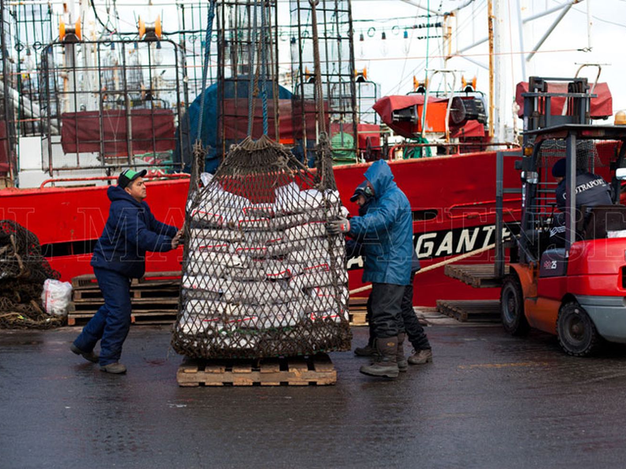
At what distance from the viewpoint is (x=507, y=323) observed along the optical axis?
9306 millimetres

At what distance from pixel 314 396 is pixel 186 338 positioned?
121 centimetres

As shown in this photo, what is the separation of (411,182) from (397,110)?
1.97 m

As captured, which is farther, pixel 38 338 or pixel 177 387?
pixel 38 338

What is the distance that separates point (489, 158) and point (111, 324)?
710 centimetres

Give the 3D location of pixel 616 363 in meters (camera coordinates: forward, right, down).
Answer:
(7.54, 2.89, 1.23)

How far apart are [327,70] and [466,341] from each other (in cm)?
652

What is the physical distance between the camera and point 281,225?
684cm

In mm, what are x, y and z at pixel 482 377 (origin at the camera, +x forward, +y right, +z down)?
(7091, 1520, 1284)

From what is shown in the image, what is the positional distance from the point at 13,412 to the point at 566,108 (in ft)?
22.6

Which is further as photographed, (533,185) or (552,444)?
(533,185)

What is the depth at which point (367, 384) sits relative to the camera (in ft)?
22.3

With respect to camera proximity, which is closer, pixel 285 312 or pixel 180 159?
pixel 285 312

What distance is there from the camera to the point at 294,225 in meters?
6.82

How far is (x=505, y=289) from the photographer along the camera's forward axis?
367 inches

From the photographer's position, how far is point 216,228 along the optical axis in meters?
6.83

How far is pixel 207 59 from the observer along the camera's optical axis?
10520 millimetres

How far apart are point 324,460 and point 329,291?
2.13 metres

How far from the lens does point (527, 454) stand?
4.93m

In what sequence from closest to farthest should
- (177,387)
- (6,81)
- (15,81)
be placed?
(177,387) < (6,81) < (15,81)

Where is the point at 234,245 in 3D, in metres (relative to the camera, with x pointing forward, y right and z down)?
(6.78, -0.68, 0.10)

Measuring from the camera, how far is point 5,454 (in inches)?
191

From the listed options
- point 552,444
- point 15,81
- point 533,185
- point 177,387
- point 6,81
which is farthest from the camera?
point 15,81
